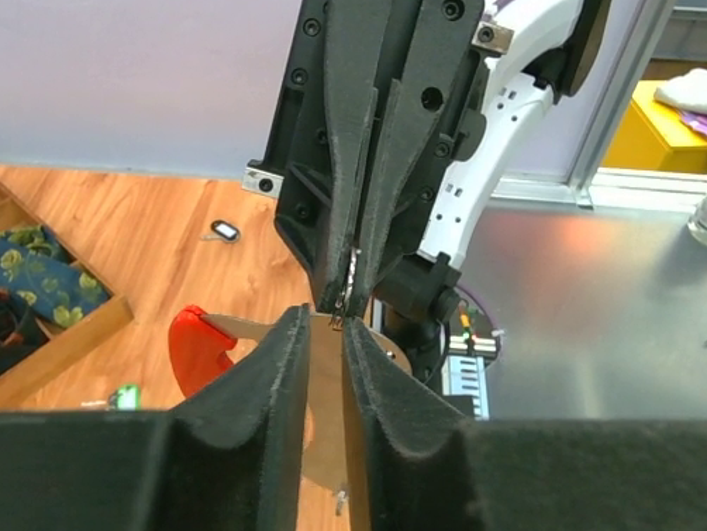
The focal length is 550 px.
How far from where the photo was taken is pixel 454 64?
7.26 inches

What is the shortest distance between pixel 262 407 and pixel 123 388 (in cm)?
57.8

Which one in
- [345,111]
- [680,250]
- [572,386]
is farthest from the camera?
[680,250]

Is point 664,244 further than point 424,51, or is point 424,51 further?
point 664,244

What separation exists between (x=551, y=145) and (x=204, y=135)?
0.521 metres

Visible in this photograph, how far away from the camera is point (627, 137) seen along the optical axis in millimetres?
1223

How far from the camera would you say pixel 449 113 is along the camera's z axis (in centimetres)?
21.1

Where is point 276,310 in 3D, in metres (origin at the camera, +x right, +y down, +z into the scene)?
(-0.095, 0.055, 0.678)

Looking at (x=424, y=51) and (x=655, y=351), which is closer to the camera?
(x=424, y=51)

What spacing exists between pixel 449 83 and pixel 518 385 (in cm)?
50.7

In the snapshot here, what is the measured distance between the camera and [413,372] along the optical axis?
2.015 ft

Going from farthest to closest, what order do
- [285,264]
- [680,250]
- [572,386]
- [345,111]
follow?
[680,250] > [285,264] > [572,386] > [345,111]

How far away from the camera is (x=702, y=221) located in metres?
0.774

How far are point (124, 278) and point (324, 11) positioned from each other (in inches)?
23.18

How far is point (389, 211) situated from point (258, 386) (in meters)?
0.090

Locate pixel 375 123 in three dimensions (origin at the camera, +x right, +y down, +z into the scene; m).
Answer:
(0.007, -0.047, 0.182)

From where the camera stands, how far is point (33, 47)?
29.12 inches

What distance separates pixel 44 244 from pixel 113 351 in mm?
169

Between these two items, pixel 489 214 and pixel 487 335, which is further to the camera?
pixel 489 214

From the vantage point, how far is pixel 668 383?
637 mm

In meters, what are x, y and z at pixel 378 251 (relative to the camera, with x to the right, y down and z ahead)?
(0.007, -0.004, 0.164)

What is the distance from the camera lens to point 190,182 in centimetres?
82.3

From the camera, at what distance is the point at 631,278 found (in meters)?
0.738
